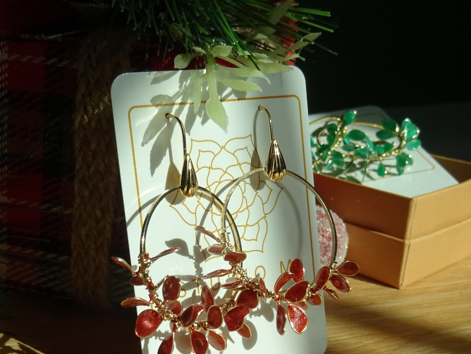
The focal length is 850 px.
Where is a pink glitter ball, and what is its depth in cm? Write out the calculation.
Location: (328, 236)
Endpoints: (322, 207), (338, 264)
Apparent size = sqrt((338 - 322)^2 + (264 - 207)^2) = 59 px
Physical size: about 2.0 cm
Distance from the camera = focal length * physical size / apparent size = 850 * 2.0 / 59 = 28.8 cm
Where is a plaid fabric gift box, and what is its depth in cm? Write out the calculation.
Location: (57, 160)
Endpoints: (55, 36), (61, 296)
Apparent size = sqrt((61 - 55)^2 + (296 - 36)^2) = 260 px
Physical size: about 7.7 cm
Distance from the camera = focal length * physical size / apparent size = 850 * 7.7 / 260 = 25.2 cm
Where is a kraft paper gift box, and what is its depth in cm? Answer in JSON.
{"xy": [416, 223], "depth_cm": 29.6}
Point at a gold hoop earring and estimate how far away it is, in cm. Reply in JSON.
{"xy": [173, 283], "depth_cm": 22.7}
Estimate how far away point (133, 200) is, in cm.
23.2
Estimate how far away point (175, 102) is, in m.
0.237
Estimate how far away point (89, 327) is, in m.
0.271
